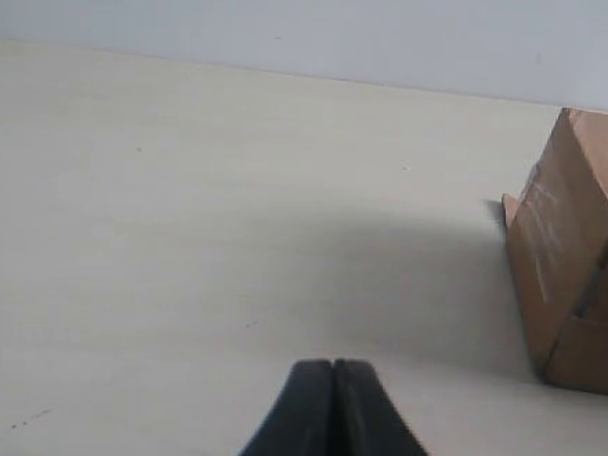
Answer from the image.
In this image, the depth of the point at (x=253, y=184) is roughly 50 cm.
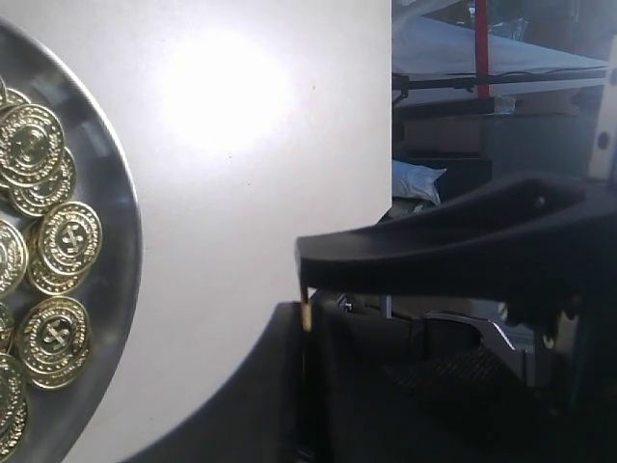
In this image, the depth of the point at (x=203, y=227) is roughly 33 cm.
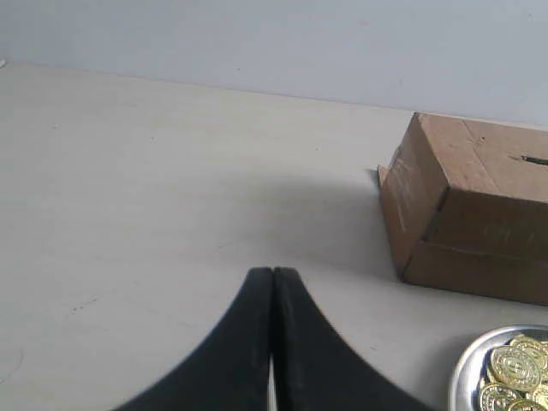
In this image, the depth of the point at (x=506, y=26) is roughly 61 cm.
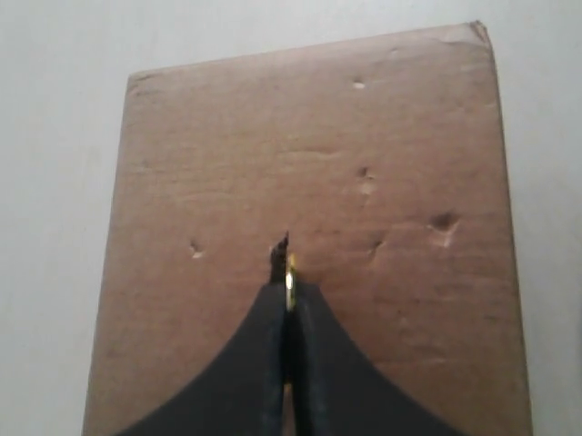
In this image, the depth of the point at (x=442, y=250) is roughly 13 cm.
